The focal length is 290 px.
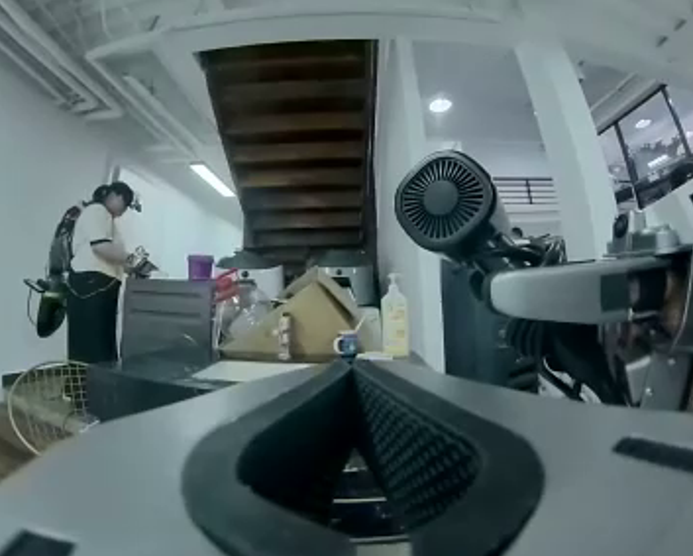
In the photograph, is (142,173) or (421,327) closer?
(421,327)

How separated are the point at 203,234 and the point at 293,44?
328.2 cm

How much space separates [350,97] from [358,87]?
9.7 cm

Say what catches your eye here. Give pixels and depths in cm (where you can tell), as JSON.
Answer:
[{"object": "hair dryer", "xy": [450, 205]}, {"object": "bench", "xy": [136, 389], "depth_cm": 71.9}]

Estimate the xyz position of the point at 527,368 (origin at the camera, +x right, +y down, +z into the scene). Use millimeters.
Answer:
(913, 497, 1414)

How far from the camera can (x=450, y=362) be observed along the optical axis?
57.29 inches

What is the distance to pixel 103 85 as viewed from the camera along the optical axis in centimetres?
164.9

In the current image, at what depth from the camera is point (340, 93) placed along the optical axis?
1.919 meters

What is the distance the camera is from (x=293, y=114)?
2145mm

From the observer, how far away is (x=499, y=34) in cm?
135.5

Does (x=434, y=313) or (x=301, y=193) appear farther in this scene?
(x=301, y=193)

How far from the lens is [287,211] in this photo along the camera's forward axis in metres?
3.028

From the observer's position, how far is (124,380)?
2.357ft

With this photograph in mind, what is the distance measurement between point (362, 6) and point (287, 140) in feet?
4.323

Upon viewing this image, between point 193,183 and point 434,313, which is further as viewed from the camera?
point 193,183

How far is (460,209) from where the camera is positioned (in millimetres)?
215

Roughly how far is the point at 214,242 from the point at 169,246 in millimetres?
1099

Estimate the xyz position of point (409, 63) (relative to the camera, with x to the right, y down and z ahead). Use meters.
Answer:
(0.392, -1.275, 1.463)
